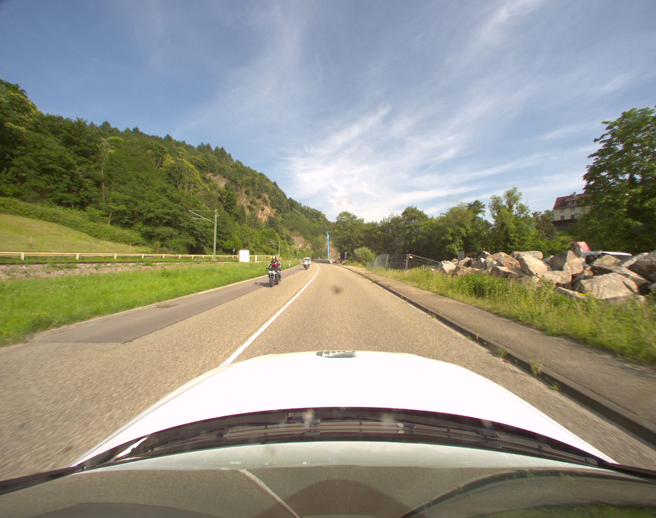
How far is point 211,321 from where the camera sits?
6.14m

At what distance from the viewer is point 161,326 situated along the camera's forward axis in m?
5.76

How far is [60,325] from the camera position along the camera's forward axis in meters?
5.43

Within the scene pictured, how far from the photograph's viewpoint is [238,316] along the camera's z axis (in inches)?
263

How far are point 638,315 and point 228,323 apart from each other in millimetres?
8598

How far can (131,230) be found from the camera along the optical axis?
4871 centimetres

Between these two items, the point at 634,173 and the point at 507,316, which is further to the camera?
the point at 634,173

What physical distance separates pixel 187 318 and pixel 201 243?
5410 cm

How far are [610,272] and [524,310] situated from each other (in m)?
4.19

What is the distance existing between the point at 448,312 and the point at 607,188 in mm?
24887

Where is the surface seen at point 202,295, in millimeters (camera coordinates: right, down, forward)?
(-5541, 1613, 10481)

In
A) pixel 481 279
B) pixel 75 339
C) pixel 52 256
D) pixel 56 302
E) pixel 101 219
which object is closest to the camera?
pixel 75 339

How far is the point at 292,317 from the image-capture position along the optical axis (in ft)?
21.0

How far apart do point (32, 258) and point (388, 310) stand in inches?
1143

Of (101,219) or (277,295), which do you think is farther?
(101,219)

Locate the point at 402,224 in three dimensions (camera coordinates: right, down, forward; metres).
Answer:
(15.93, -7.36, 56.31)

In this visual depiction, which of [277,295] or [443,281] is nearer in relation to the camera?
[277,295]

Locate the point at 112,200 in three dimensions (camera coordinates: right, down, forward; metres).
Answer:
(-40.87, -10.51, 45.51)

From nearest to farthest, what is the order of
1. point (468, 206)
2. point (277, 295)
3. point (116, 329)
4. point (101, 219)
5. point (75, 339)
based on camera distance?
point (75, 339)
point (116, 329)
point (277, 295)
point (468, 206)
point (101, 219)

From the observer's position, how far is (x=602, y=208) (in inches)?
879

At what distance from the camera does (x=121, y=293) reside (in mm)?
9122

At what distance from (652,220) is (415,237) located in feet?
101

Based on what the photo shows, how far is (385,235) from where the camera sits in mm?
61375
